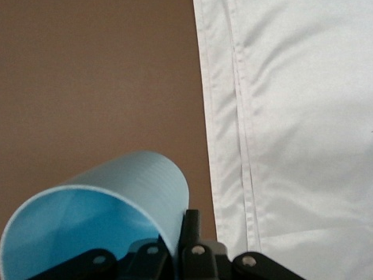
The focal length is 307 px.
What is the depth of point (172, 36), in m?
0.410
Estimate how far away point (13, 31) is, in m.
0.428
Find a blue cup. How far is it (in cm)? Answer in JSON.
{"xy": [104, 227], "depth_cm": 19.1}
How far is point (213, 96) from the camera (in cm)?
41.0
